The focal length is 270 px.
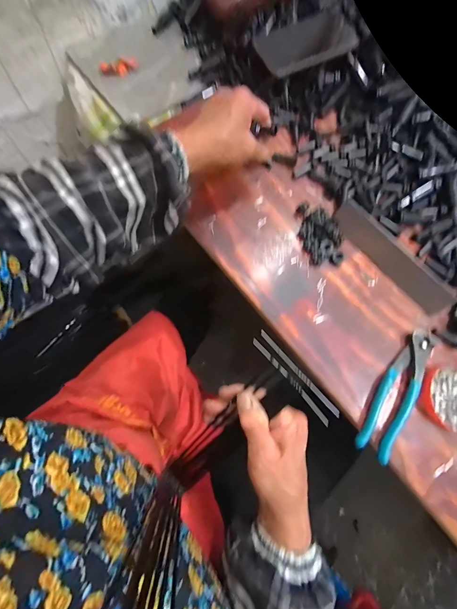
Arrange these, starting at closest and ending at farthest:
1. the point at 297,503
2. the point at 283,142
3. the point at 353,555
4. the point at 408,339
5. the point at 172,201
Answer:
the point at 297,503 → the point at 172,201 → the point at 408,339 → the point at 283,142 → the point at 353,555

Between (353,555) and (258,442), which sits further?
(353,555)

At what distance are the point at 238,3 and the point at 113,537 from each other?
0.695m

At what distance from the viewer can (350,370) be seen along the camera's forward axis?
337mm

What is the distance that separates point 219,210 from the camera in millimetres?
387

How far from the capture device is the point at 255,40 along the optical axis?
0.428 m

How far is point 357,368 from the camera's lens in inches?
13.29

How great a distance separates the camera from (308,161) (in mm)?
417

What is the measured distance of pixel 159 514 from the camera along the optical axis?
0.241 meters

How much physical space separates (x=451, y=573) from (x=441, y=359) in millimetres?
1119

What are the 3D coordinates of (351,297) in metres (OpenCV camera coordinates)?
(0.164, -0.009, 0.365)

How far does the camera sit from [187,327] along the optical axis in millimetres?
1234

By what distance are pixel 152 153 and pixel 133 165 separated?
22mm

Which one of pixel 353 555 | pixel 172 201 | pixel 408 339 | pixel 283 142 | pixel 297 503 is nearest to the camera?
pixel 297 503

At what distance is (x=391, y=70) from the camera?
0.439 metres

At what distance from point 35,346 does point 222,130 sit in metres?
0.970

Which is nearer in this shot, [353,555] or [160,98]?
[160,98]

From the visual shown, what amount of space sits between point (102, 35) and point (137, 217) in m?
0.432

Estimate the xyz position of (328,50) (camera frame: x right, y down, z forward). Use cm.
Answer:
(16.3, -41.1, 44.2)

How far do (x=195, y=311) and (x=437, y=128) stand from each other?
99.1 centimetres

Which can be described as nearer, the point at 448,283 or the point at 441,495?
the point at 441,495

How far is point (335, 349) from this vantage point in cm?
34.3

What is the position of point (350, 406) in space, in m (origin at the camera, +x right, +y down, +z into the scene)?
(0.144, 0.121, 0.324)
